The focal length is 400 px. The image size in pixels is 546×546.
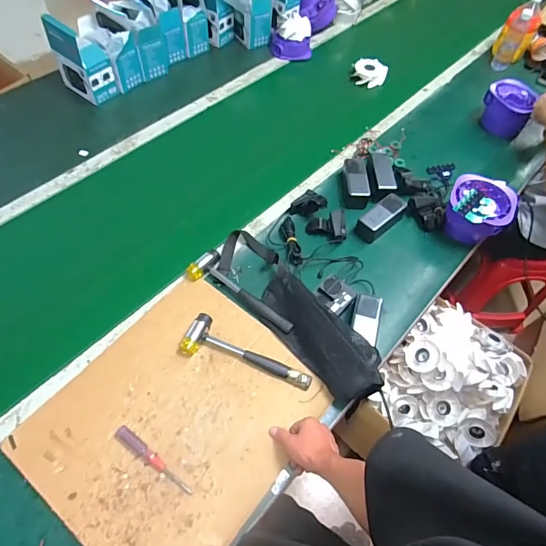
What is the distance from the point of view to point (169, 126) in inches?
46.01

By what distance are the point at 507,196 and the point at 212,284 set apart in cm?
71.0

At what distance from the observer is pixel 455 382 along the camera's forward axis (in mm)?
1063

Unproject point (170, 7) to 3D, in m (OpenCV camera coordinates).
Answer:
(-0.315, -0.815, 1.215)

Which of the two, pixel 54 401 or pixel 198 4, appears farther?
pixel 198 4

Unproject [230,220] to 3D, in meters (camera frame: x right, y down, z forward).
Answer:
(-0.114, -0.141, 1.061)

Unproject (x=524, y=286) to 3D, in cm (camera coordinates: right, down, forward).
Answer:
(104.1, 5.7, 163.8)

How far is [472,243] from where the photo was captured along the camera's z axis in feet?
3.128

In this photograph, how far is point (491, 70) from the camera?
1.398m

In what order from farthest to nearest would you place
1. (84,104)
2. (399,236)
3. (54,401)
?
(84,104), (399,236), (54,401)

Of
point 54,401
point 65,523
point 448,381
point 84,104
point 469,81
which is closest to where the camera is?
point 65,523

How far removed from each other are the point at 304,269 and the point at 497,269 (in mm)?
848

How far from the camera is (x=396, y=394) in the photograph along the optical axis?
44.92 inches

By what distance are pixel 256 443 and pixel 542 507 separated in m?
0.550

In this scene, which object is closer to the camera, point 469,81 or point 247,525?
point 247,525

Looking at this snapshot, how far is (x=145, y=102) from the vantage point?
49.26 inches

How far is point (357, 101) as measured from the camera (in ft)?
5.091

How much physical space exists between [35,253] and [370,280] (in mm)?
849

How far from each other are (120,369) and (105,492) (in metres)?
0.203

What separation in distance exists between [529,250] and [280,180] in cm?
82.7

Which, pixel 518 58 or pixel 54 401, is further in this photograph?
pixel 518 58

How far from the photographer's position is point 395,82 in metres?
1.494

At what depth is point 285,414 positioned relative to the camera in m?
0.712
